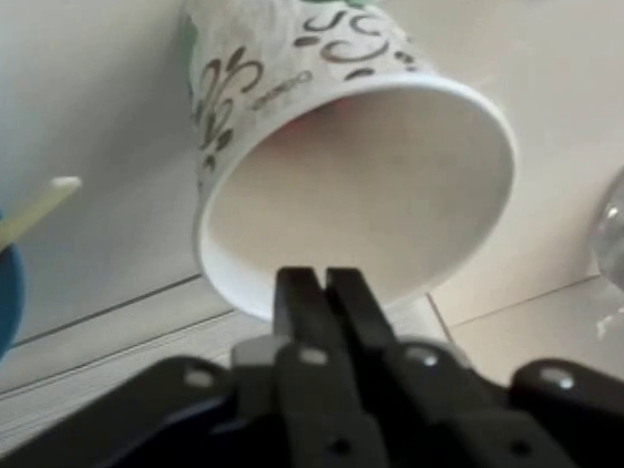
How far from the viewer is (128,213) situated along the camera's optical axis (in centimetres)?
34.9

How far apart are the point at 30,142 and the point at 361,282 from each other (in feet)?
0.641

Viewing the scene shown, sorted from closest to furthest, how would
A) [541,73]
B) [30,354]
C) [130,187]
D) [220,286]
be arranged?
[220,286] < [130,187] < [541,73] < [30,354]

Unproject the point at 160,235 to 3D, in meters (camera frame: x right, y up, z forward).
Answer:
(-0.069, -0.001, 0.363)

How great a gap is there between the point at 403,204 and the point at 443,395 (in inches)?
5.88

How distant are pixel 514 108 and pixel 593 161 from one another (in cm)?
6.1

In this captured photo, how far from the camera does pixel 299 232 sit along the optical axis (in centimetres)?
26.8

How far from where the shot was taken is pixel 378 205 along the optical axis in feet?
0.891

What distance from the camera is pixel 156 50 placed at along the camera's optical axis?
11.75 inches

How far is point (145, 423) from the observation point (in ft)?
0.347

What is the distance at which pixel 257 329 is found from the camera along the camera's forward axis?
0.391 metres

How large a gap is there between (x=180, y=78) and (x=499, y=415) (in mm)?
229

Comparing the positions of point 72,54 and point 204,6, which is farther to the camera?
point 72,54

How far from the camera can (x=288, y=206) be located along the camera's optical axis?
0.274 m

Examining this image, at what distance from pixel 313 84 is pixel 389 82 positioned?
0.71 inches

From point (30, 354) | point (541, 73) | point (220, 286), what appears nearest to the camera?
point (220, 286)

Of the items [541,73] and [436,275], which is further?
[541,73]

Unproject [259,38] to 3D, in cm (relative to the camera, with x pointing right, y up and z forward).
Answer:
(-1.5, 5.5, 22.8)

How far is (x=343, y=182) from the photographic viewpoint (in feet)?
0.923

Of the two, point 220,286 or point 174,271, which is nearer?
point 220,286

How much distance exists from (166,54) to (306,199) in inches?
3.11

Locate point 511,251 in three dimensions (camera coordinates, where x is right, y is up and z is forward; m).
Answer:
(0.099, -0.009, 0.440)

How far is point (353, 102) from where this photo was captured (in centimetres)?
29.2
